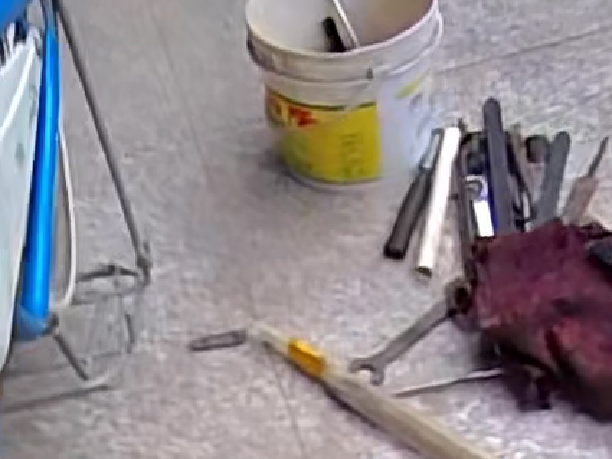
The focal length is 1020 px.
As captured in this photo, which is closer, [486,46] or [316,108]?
[316,108]

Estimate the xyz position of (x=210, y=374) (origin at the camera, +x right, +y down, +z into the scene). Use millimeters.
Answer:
(-88, 135, 953)

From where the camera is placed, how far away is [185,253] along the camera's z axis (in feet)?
3.548

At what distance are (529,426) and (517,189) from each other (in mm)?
287

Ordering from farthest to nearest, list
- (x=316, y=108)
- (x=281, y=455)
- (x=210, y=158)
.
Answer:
(x=210, y=158)
(x=316, y=108)
(x=281, y=455)

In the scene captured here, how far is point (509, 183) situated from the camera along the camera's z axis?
105.9 centimetres

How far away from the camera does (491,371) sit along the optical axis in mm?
912

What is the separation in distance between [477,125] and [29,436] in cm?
57.5

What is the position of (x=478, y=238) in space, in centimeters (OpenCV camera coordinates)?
(16.7, 0.8, 98.3)

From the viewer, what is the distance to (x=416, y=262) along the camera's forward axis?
3.327 ft

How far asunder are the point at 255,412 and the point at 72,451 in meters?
0.166

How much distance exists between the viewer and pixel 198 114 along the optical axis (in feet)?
3.948

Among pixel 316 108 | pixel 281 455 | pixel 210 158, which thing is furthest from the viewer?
pixel 210 158

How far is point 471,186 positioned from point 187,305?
12.44 inches

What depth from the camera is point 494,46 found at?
1241 millimetres

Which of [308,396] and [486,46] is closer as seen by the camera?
[308,396]

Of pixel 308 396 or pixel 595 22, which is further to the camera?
pixel 595 22

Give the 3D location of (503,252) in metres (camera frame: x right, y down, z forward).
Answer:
(0.182, 0.021, 0.939)

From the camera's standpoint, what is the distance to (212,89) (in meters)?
1.214

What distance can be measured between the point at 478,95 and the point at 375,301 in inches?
12.85

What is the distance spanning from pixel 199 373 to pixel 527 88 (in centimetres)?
51.5

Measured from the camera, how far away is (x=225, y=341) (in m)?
0.981

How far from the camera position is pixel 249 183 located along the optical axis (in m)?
1.124
